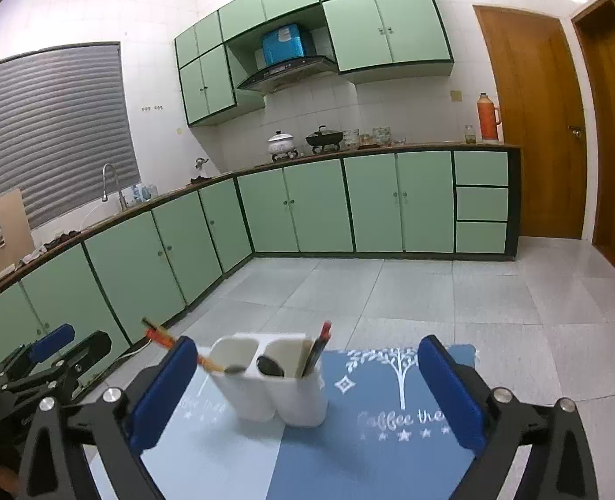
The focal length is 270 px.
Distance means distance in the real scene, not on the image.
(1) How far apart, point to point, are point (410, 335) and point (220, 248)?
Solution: 1.51 m
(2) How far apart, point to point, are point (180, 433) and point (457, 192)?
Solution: 1.78 m
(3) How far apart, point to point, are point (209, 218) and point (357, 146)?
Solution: 1.20 m
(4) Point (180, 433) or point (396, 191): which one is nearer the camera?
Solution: Point (180, 433)
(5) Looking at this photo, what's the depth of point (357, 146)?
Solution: 1.80 m
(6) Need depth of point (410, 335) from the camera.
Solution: 1.14 m
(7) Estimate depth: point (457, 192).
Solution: 1.50 m
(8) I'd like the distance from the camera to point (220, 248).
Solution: 2.04 m
